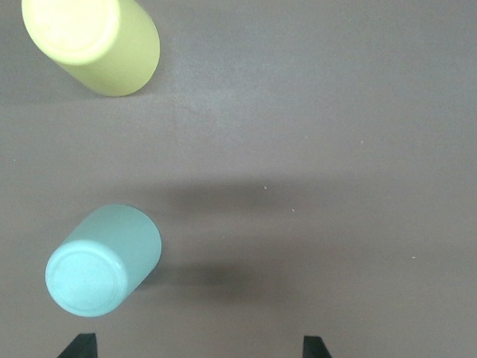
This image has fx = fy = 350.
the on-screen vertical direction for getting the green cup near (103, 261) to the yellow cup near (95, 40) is up
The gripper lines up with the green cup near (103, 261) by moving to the left.
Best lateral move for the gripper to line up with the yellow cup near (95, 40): left.
